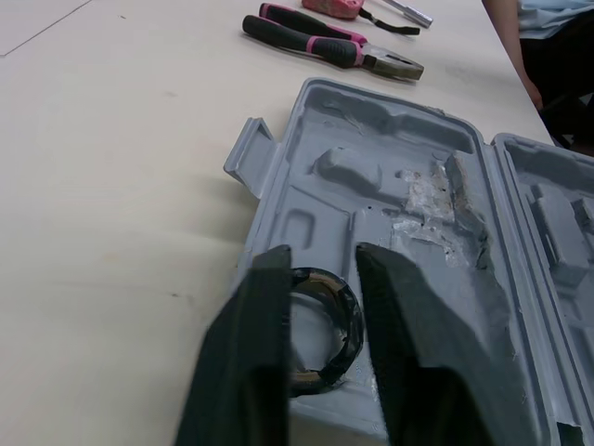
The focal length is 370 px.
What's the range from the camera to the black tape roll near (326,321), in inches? 5.6 inches
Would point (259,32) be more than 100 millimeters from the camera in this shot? yes
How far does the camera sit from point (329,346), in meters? 0.138 meters
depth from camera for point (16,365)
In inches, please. 5.0 inches
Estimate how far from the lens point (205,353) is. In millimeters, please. 67 millimeters
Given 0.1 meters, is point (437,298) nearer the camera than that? yes
